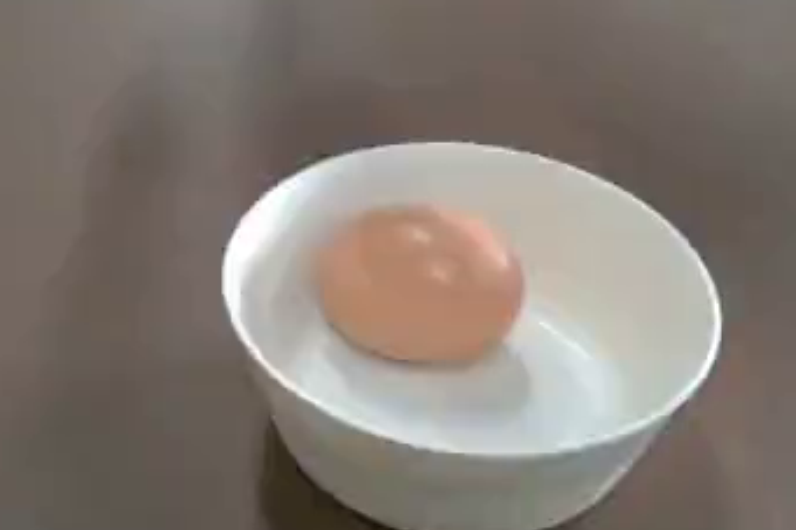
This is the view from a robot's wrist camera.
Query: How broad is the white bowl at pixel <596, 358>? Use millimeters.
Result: 114 millimeters
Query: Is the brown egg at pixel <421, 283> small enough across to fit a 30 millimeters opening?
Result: nope
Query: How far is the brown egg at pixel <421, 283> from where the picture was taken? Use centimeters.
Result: 23.8 centimeters
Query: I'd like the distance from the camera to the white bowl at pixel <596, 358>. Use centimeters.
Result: 25.6 centimeters
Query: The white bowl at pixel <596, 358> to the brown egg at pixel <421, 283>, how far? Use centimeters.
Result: 5.8 centimeters
